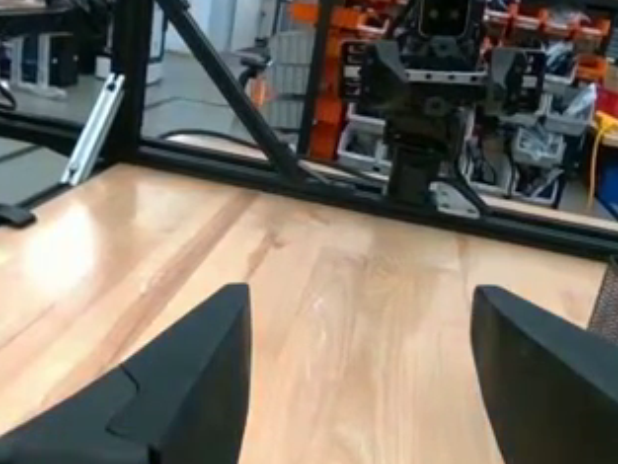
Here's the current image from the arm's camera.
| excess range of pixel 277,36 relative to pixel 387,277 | 214.6 centimeters |
